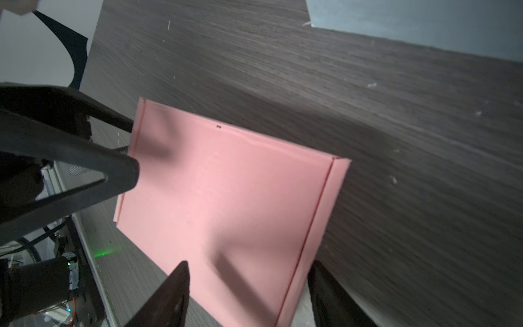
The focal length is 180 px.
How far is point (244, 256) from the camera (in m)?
0.10
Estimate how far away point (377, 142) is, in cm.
10.6
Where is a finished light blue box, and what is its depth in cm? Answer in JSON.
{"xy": [418, 27], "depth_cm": 9.2}
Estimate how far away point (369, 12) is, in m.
0.10
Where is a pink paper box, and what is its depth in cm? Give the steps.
Location: (229, 203)
Edge pixels: (194, 299), (245, 129)
Span in the image = sqrt((245 - 194)^2 + (299 - 129)^2) = 177 px
Physical span ≈ 10.0 cm
Distance from the camera = focal length * physical span / span in the image = 180 * 10.0 / 177 = 10.2 cm
